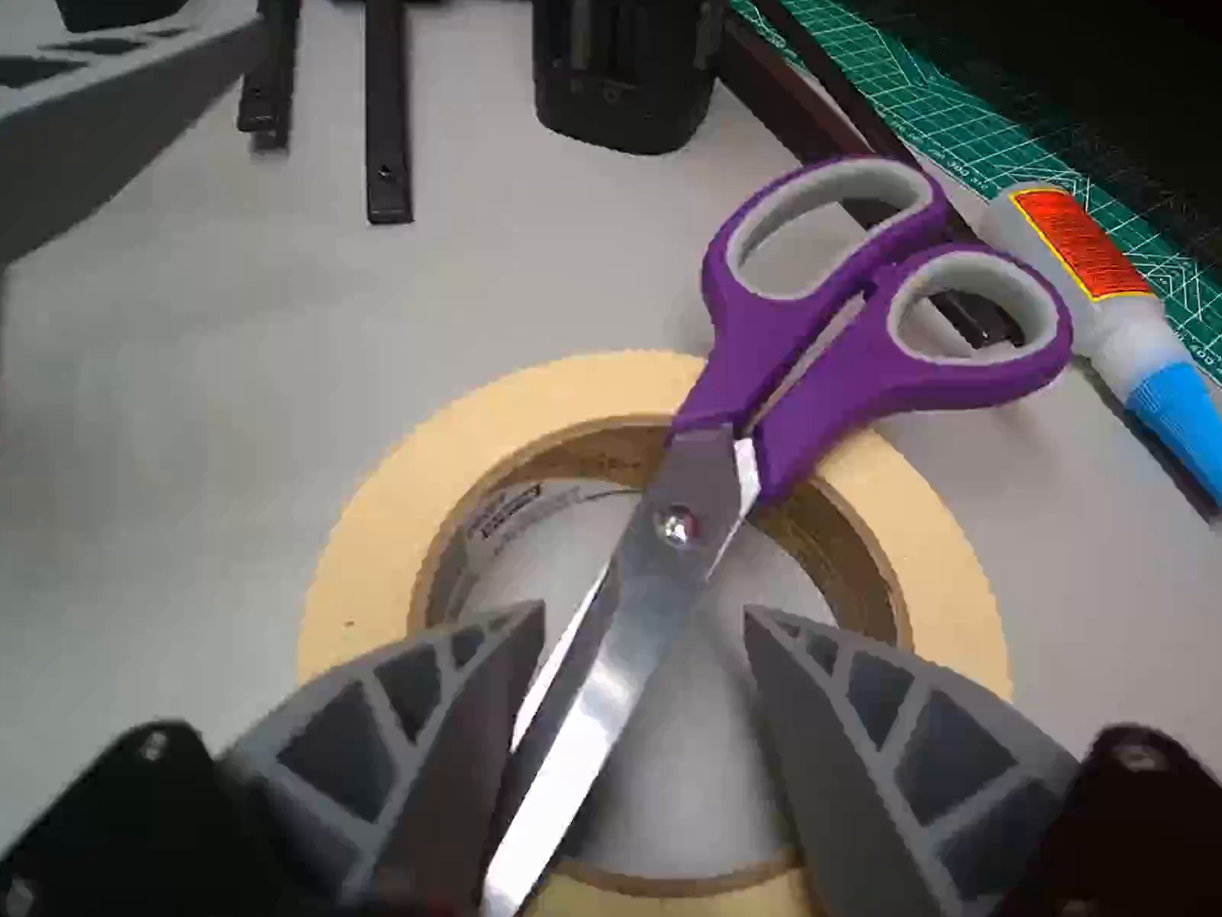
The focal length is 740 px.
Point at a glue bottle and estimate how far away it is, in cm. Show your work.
Pixel: (1132, 340)
Edge pixels: (1093, 373), (1167, 315)
Span in the image = sqrt((1167 - 1093)**2 + (373 - 315)**2) = 94 px
Physical span ~ 2.5 cm
Depth = focal length * physical span / span in the image = 740 * 2.5 / 94 = 19.7 cm
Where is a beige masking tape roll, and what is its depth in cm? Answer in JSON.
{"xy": [382, 565], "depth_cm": 11.9}
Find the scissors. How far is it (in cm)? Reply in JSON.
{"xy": [751, 404], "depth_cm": 13.5}
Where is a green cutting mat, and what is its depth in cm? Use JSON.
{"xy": [1049, 121], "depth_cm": 28.4}
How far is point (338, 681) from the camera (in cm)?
8.7
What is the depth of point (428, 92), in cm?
25.4
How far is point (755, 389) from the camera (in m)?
0.135
